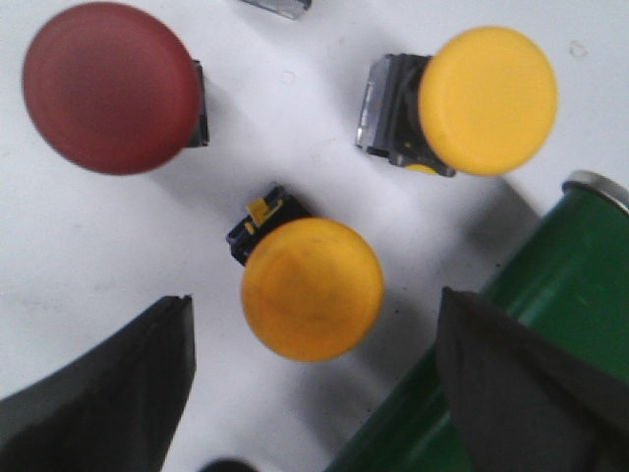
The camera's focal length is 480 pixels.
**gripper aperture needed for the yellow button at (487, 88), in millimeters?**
38

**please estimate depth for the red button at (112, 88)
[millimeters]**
109

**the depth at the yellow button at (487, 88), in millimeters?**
126

